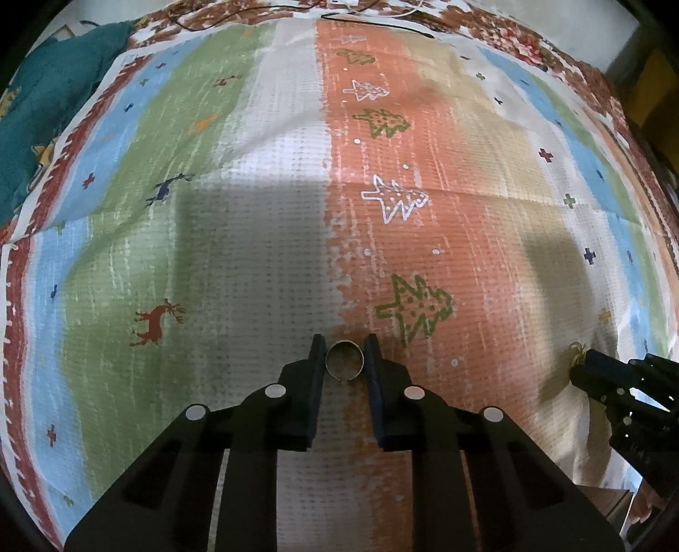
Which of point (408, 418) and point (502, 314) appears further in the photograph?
point (502, 314)

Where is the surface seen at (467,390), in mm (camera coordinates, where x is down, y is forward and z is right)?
(58, 118, 65)

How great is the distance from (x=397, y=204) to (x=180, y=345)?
14.5cm

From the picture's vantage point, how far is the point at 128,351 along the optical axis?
4.07 inches

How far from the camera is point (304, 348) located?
0.390 feet

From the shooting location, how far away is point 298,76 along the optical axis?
0.191m

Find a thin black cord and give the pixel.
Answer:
(399, 27)

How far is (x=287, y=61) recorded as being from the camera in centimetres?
20.1

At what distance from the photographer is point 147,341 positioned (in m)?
0.108

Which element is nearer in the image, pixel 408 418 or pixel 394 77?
pixel 408 418

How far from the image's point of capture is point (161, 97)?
0.177m

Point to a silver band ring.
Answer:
[345,344]

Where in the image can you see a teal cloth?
(51, 98)

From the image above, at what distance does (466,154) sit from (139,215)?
0.792ft

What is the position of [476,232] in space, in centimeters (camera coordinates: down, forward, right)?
(-3.1, 15.1, 8.5)

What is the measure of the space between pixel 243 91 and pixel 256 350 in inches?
8.64

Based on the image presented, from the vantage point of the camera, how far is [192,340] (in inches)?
4.44

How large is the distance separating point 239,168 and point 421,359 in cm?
15.0

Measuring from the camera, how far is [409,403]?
73mm

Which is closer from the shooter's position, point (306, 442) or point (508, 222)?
point (306, 442)
